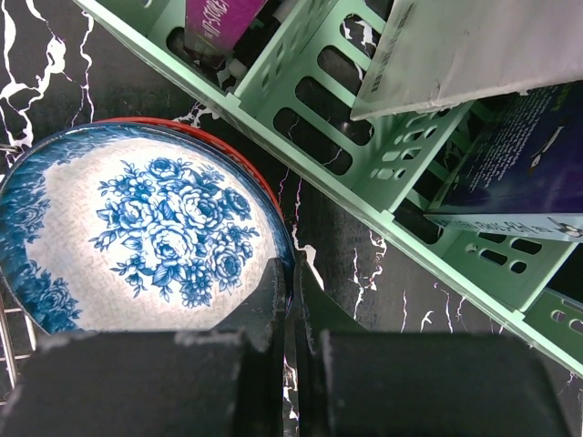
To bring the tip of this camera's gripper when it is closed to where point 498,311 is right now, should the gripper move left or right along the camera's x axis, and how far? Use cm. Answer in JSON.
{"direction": "right", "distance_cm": 9.6}

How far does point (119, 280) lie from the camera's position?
0.560 ft

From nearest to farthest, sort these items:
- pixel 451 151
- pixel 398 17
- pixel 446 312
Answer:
pixel 398 17, pixel 451 151, pixel 446 312

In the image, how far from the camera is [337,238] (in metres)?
0.245

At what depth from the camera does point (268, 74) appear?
0.168 meters

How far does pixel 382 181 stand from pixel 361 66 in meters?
0.087

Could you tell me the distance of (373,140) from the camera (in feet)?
0.763

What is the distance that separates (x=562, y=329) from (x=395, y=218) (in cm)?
12.3

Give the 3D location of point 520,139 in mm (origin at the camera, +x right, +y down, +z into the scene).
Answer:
(90, -33, 141)

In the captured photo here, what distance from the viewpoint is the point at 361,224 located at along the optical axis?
9.65 inches

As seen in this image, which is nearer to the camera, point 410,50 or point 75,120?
point 410,50

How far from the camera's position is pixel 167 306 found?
0.577 ft

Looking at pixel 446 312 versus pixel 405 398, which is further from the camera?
pixel 446 312

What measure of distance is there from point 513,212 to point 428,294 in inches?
5.89

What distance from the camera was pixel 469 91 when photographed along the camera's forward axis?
116 mm

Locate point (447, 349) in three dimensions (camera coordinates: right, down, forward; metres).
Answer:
(0.014, 0.012, 0.033)

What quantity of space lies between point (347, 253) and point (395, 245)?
0.110ft

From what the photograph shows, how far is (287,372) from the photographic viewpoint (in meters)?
0.086

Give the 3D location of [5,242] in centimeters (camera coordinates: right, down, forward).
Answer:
(-11.6, 0.8, 14.1)

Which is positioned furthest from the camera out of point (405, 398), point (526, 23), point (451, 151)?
point (451, 151)

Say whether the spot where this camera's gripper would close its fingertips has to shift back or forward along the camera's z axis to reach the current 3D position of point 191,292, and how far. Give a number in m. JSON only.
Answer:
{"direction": "forward", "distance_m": 0.028}

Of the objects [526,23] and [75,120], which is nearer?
[526,23]

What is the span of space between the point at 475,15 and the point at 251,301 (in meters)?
0.127

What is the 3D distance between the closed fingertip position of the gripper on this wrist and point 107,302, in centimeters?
9.1

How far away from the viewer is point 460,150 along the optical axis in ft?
0.779

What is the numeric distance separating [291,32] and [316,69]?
0.072m

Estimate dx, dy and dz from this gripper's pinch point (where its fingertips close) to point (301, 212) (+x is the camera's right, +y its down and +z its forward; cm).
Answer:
(0.6, -2.6, 9.2)
